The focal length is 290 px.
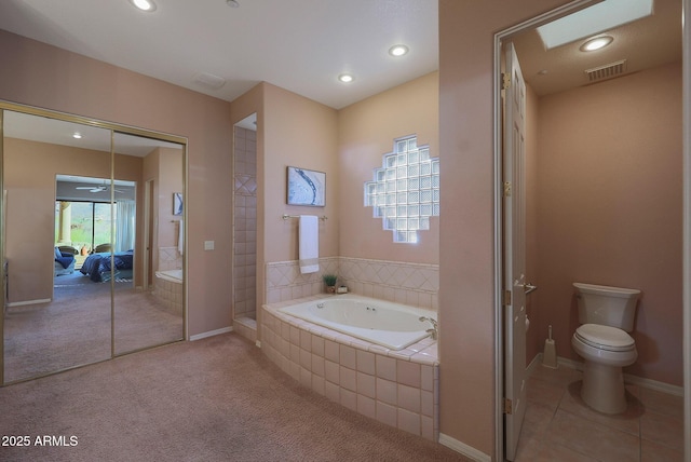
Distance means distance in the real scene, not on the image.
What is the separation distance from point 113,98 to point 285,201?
1802mm

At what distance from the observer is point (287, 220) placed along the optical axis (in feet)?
10.3

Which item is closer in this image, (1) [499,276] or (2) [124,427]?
(1) [499,276]

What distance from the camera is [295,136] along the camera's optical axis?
3.19 metres

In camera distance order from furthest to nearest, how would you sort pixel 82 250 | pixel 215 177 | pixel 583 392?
pixel 215 177 > pixel 82 250 > pixel 583 392

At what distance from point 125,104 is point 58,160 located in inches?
29.6

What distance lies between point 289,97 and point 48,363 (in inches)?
128

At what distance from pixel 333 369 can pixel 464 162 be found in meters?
1.62

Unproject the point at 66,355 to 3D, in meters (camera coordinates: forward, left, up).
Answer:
(2.53, 2.43, -1.09)

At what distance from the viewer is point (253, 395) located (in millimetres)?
2135

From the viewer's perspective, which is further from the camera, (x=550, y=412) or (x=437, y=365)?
(x=550, y=412)

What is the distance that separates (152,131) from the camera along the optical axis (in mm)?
2916

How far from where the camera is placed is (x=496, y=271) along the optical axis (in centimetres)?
148

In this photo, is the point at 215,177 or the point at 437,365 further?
the point at 215,177

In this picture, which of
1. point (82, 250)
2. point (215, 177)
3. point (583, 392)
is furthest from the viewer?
point (215, 177)

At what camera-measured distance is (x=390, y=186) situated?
314 centimetres

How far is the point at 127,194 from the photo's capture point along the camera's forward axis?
2.79 meters

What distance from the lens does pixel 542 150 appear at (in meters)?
2.81

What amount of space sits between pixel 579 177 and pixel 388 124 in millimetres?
1840

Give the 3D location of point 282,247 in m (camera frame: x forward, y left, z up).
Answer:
(3.09, 0.67, -0.18)

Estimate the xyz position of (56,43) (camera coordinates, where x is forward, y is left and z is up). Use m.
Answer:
(2.33, 2.32, 1.51)

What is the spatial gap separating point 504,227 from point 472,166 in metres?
0.36

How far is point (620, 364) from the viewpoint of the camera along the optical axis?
6.38 feet
